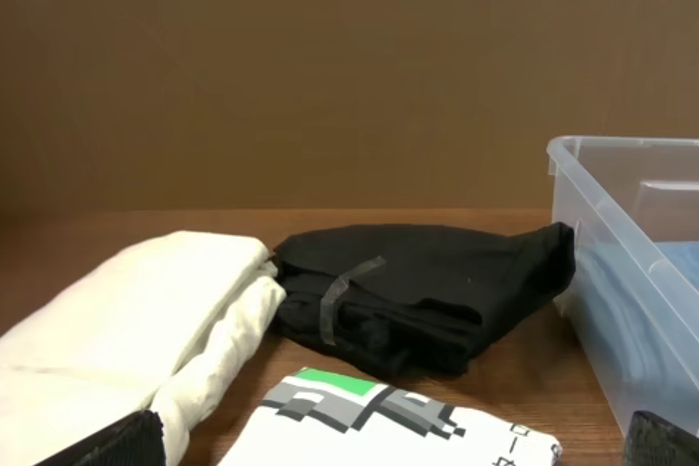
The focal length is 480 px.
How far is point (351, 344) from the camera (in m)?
0.36
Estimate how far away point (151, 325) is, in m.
0.33
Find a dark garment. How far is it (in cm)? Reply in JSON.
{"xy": [428, 307], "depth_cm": 33.8}
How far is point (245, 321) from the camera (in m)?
0.36
